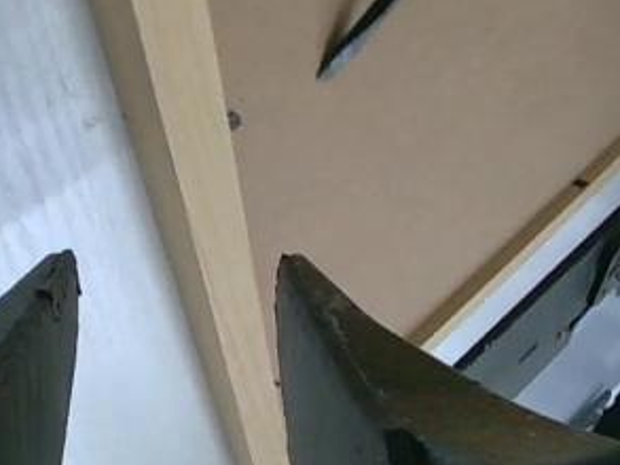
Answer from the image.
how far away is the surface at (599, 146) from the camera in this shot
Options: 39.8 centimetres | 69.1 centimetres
39.8 centimetres

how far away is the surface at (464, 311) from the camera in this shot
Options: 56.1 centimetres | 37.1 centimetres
37.1 centimetres

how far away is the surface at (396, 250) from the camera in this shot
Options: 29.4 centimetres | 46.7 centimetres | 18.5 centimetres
29.4 centimetres

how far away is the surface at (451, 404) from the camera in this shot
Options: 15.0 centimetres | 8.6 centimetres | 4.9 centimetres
8.6 centimetres

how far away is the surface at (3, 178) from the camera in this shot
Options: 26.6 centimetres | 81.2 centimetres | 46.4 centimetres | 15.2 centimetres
15.2 centimetres

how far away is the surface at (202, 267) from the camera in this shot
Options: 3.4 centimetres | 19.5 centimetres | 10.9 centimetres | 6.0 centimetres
19.5 centimetres

